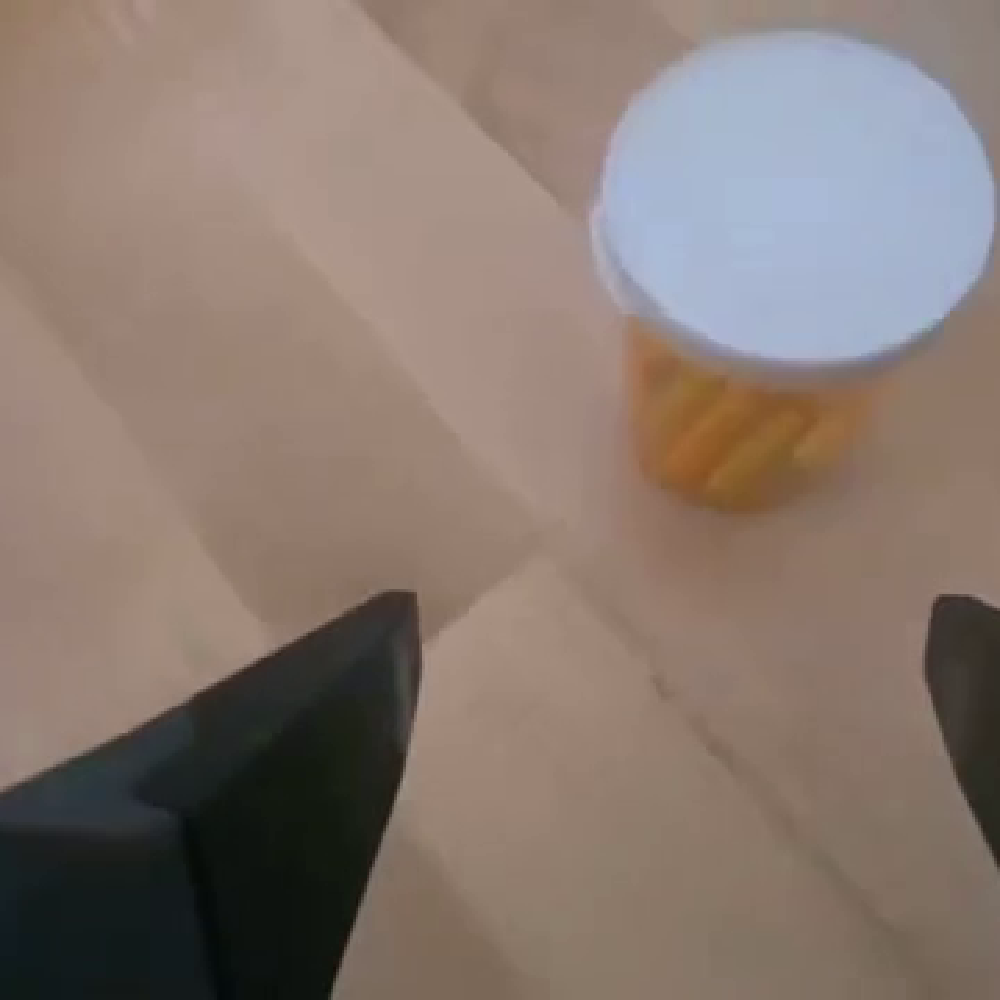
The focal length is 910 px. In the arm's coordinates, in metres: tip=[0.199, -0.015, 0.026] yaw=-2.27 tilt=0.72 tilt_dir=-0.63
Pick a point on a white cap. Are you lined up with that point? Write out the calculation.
White cap: at (795, 212)
Spot straight below the gripper: (673, 704)
Error right in the picture ≈ 0.015 m
Error up in the picture ≈ 0.046 m
Picture right, in the arm's axes = (cos(yaw), sin(yaw)) = (cos(-2.27), sin(-2.27)) = (-0.644, -0.765)
Picture up, in the arm's axes = (-sin(yaw), cos(yaw)) = (0.765, -0.644)
Move = error right * picture right + error up * picture up = 0.015 * (-0.644, -0.765) + 0.046 * (0.765, -0.644) = (0.026, -0.041) m
New position = tip + move = (0.199, -0.015) + (0.026, -0.041) = (0.225, -0.056) m
Distance to move = sqrt(0.026^2 + (-0.041)^2) = 0.049 m
Lined up (within 0.02 m)? 0.049 >= 0.02, so no
